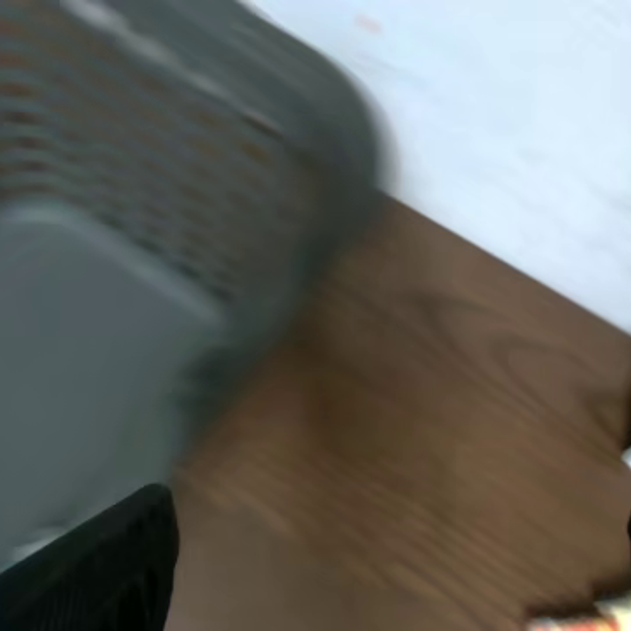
**The grey basket at pixel <106, 155>, relative to the gripper: left side or right side? Answer in a sentence.**
To line up with the grey basket at pixel <106, 155>, the gripper must shift left.

**Estimate how far from the lens the grey basket at pixel <106, 155> is. Round it. Answer in a sentence.**
The distance from the camera to the grey basket at pixel <106, 155> is 39 centimeters.

